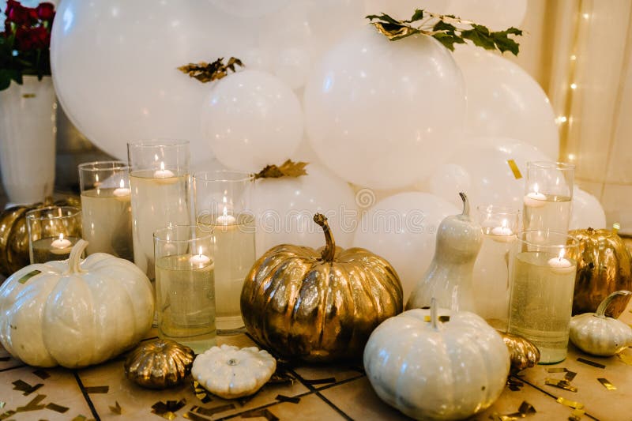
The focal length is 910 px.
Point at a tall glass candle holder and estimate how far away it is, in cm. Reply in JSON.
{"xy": [227, 237], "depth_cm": 139.8}
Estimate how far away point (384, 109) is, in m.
1.441
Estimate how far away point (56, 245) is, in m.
1.446
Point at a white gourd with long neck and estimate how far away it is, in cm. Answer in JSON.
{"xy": [450, 264], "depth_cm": 131.9}
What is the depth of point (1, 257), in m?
1.617
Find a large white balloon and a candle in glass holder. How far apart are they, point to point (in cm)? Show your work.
Large white balloon: at (385, 107), depth ≈ 144.1 cm
Candle in glass holder: at (107, 208), depth ≈ 149.2 cm
Offset across the image ≈ 47.9 cm
Depth offset = 149.2 - 144.1 = 5.1 cm
Total distance = √(offset across the image² + depth offset²) = √(47.9² + 5.1²) = 48.2 cm
